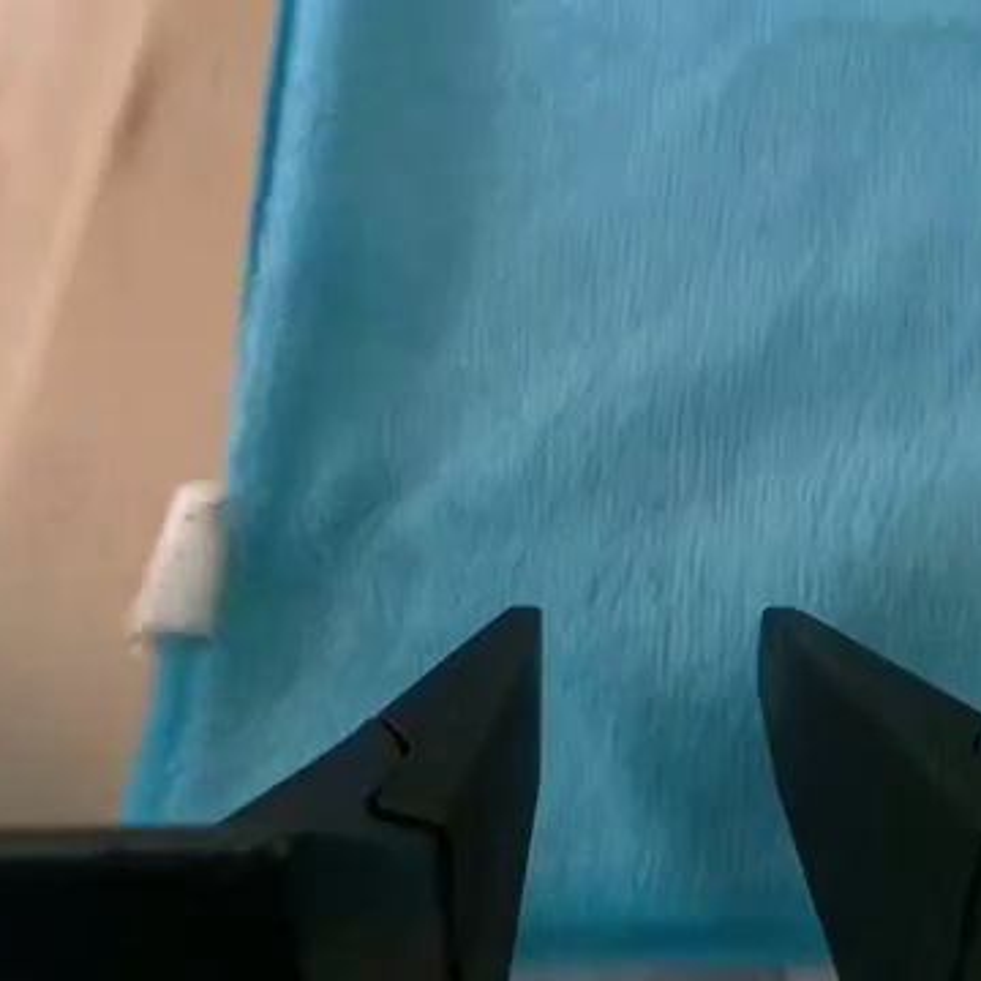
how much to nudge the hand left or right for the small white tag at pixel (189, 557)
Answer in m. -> 0.073 metres to the left
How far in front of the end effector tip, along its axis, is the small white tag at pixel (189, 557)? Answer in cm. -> 3.1 centimetres
